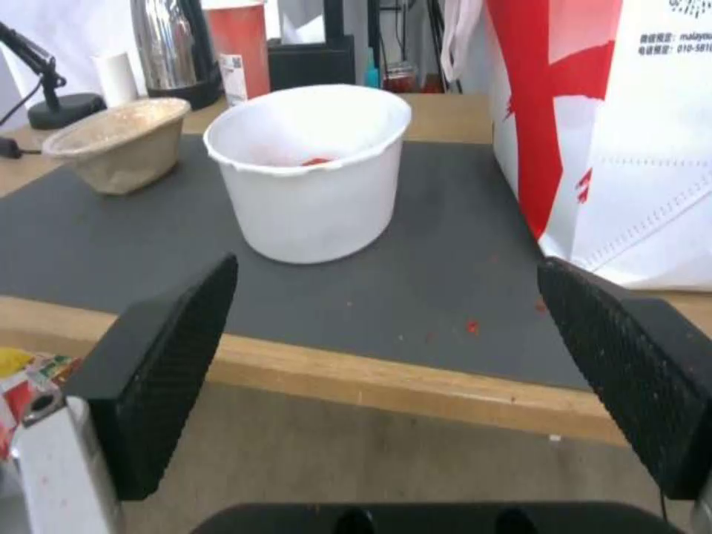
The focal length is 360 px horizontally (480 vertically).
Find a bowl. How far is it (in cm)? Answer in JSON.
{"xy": [327, 171], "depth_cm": 31.9}
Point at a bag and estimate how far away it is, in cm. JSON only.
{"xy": [601, 95], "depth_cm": 27.7}
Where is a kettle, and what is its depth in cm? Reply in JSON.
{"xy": [179, 64], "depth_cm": 79.1}
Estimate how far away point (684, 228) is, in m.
0.298
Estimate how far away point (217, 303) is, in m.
0.104
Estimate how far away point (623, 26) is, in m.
0.258
